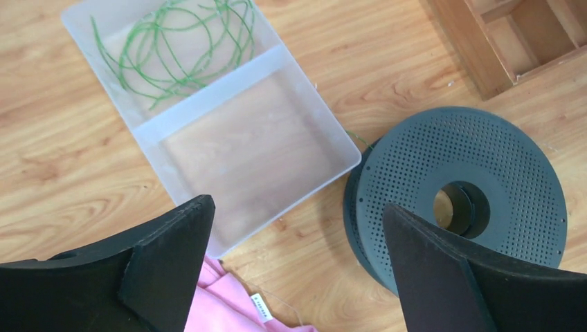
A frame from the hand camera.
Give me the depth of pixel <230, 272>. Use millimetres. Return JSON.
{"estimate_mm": 321}
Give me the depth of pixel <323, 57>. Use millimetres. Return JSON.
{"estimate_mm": 361}
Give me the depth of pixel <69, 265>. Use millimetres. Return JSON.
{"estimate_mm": 61}
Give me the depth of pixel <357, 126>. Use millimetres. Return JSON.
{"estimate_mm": 350}
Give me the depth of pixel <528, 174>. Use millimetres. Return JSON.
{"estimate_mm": 281}
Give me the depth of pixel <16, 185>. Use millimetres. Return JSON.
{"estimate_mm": 324}
